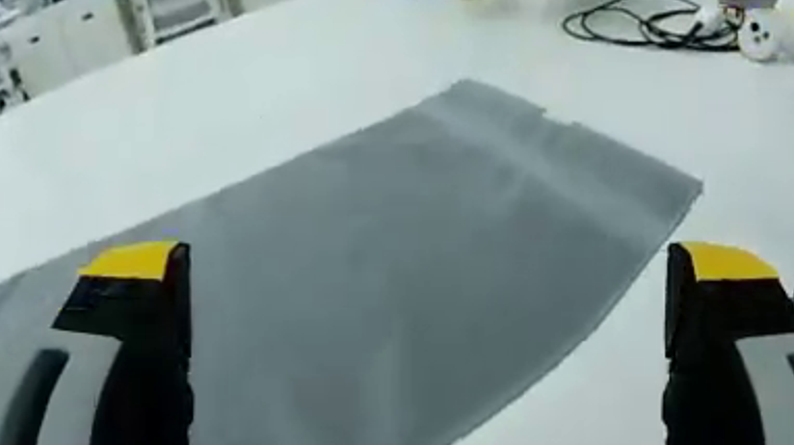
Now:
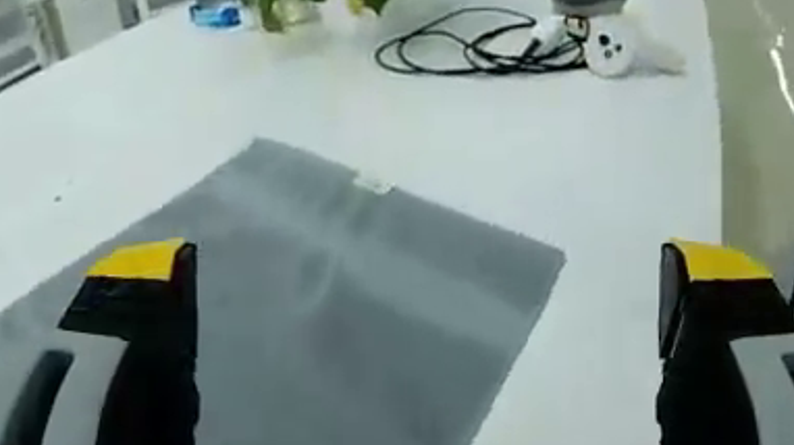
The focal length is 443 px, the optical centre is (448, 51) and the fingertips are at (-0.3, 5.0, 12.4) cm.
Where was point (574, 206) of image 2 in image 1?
[716, 150]
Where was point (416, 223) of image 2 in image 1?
[592, 149]
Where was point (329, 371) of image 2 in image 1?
[512, 248]
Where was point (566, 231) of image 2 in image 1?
[706, 167]
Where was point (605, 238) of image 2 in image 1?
[738, 176]
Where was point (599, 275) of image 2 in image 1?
[729, 203]
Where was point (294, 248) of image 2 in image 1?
[491, 159]
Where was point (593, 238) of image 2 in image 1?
[728, 175]
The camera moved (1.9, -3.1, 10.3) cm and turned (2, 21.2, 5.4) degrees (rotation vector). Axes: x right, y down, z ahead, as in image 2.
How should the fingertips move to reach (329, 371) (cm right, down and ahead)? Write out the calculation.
Same point in image 1: (512, 248)
Lens distortion: too large to triangulate
Estimated depth ≈ 21.1 cm
Right of the camera ≈ -7.2 cm
Down from the camera ≈ 19.5 cm
From the fingertips = (right, down, depth) − fingertips = (-7.2, 19.5, 21.1) − (-0.3, 5.0, 12.4) = (-6.9, 14.5, 8.7) cm
Between the fingers? no
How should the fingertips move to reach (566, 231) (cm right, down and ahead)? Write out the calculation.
Same point in image 1: (706, 167)
Lens distortion: noticeable, but triangulation still works here
With the camera's turn undone = (706, 167) rotated by (-2, -21.2, -5.4) degrees = (528, 153)
Disparity in y = 153 − 231 = -78 px
Pixels from centre = 153 − 51 = 102 px
Depth = (focal length × move down − pixels from centre × move ahead) ÷ disparity = (443 × (-3.1) − 102 × 10.3) ÷ (-78) = (-1373.3 − 1050.6) ÷ (-78) = -2423.9 ÷ (-78) = 31.1 cm
Right of the camera ≈ 9.1 cm
Down from the camera ≈ 13.8 cm
From the fingertips = (right, down, depth) − fingertips = (9.1, 13.8, 31.1) − (-0.3, 5.0, 12.4) = (9.4, 8.8, 18.7) cm
Between the fingers? no
